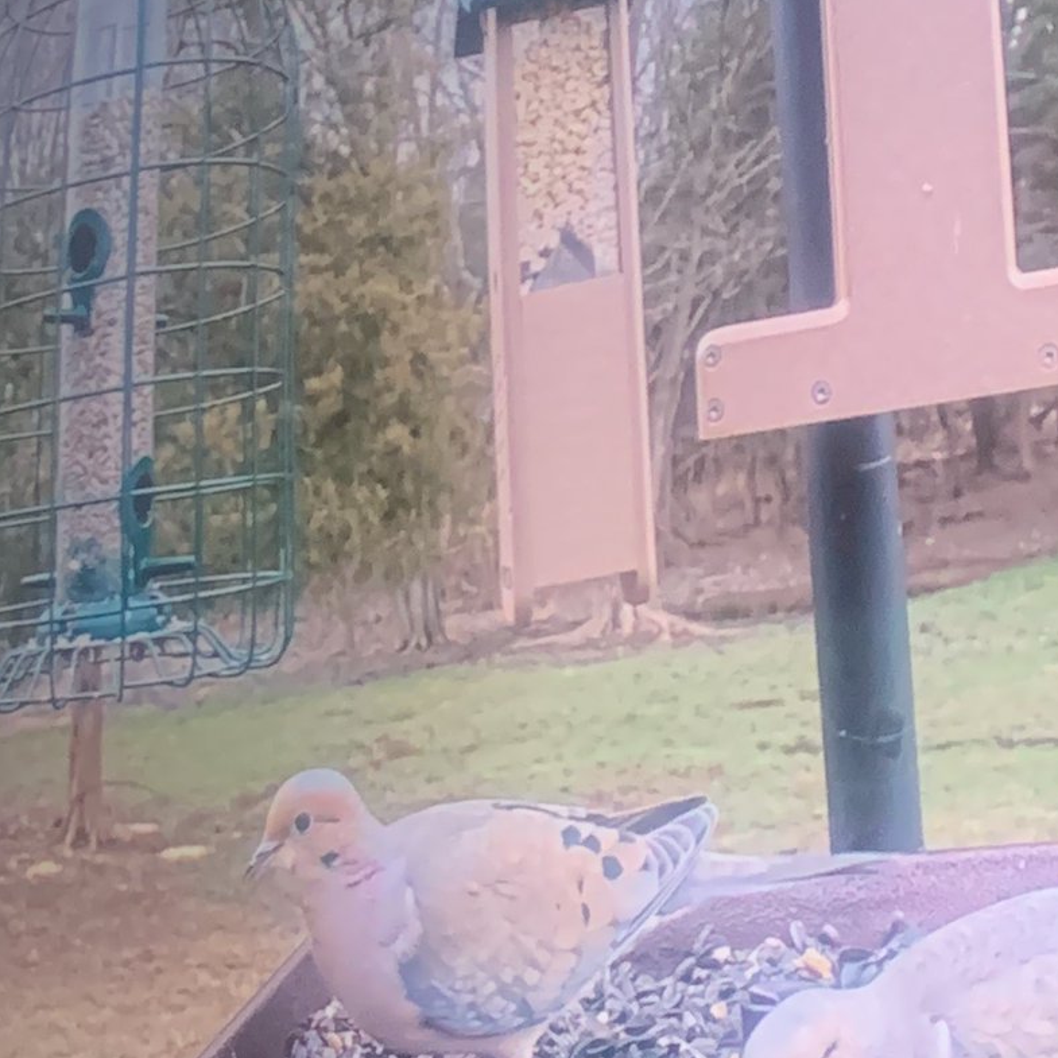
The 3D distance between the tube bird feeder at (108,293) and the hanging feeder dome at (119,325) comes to nineteen millimetres.
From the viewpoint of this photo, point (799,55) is one thousand one hundred forty-one millimetres away.
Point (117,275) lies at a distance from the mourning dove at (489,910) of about three hundred ninety-seven millimetres.
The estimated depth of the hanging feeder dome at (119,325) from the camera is one thousand two hundred fifty millimetres.
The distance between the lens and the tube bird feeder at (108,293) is one thousand two hundred fifty-three millimetres.
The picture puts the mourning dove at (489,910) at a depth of one thousand one hundred sixteen millimetres.
